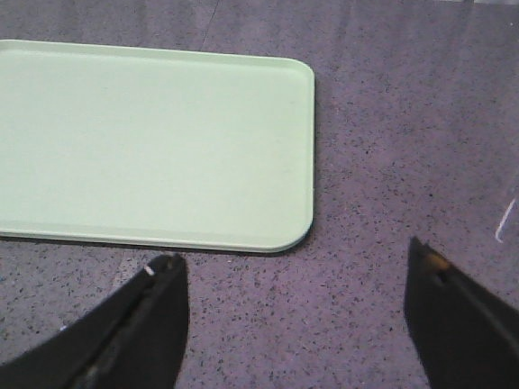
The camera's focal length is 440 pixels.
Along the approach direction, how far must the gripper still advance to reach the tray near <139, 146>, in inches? 11 inches
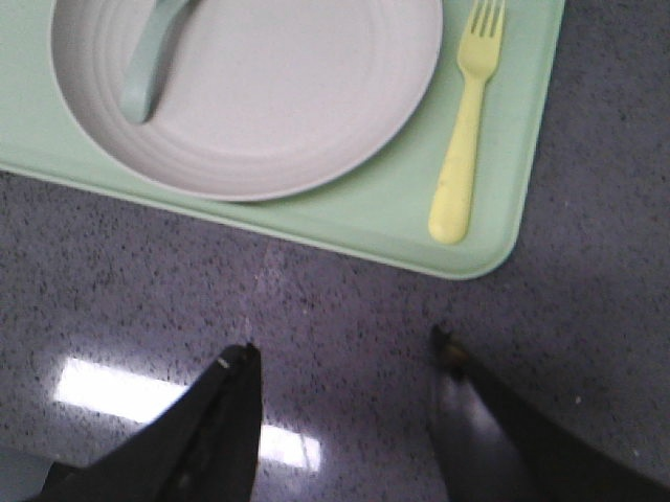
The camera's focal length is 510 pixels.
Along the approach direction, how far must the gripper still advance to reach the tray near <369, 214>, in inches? 7 inches
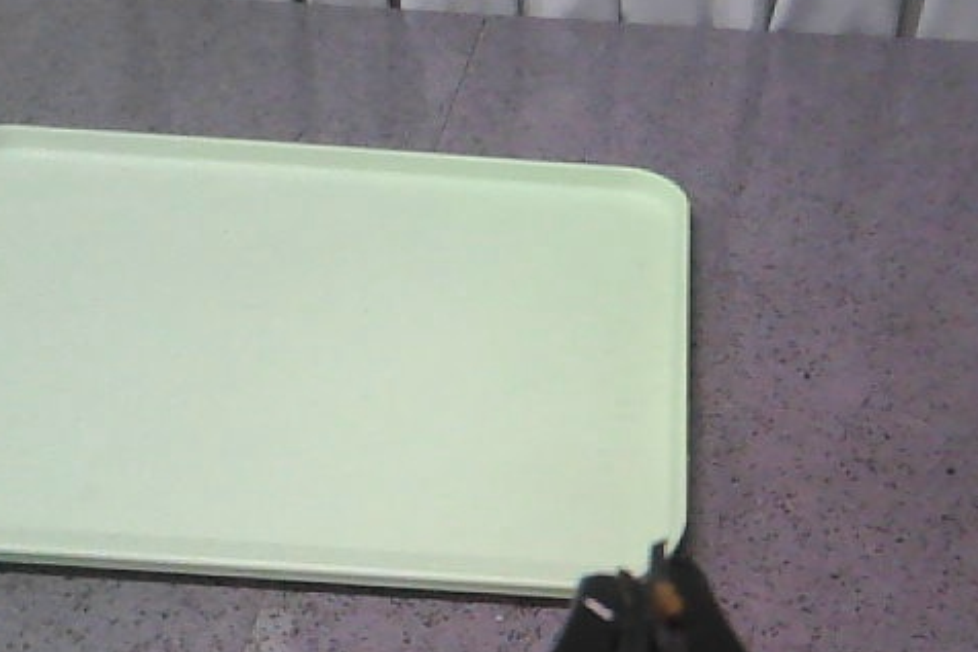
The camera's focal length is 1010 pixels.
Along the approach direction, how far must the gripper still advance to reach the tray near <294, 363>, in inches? 11 inches
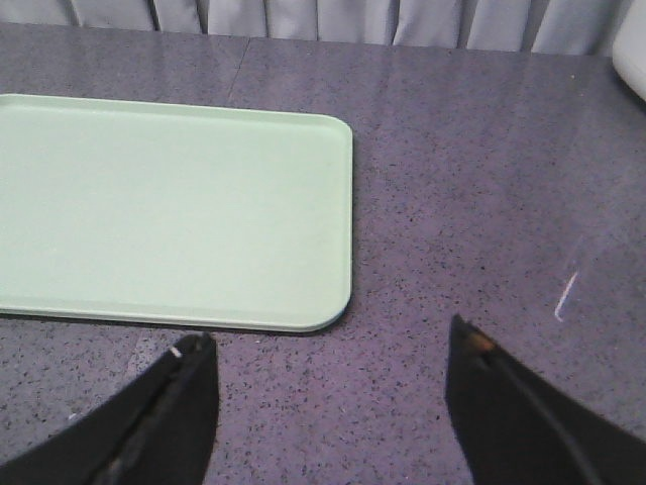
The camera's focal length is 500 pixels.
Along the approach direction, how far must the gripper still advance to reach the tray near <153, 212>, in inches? 11 inches
